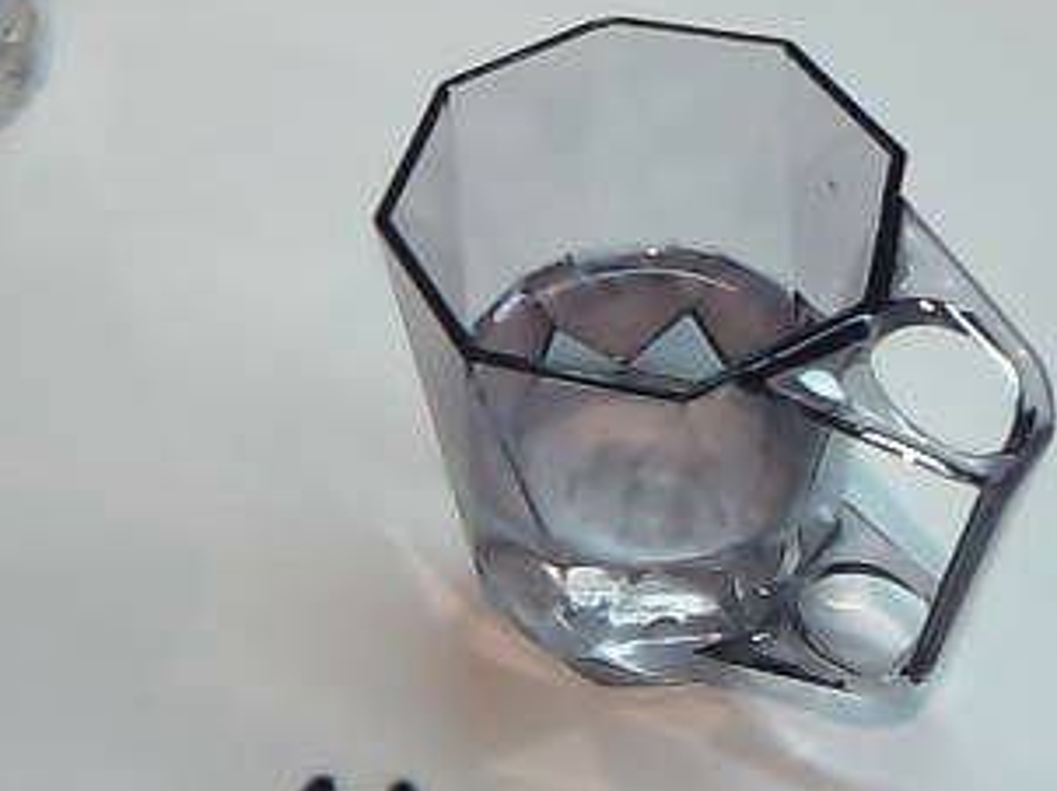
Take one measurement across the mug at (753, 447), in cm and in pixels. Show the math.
True span ≈ 12.6 cm
Endpoints: (630, 18), (821, 684)
Apparent span = sqrt((821 - 630)^2 + (684 - 18)^2) = 693 px
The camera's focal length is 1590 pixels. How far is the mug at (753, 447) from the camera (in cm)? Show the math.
Depth = focal length * true span / apparent span = 1590 * 12.6 / 693 = 28.9 cm
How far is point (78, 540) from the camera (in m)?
0.329
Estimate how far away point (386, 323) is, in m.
0.362
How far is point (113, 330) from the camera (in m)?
0.366
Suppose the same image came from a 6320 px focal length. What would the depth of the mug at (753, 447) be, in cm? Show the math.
Depth = focal length * true span / apparent span = 6320 * 12.6 / 693 = 114.9 cm
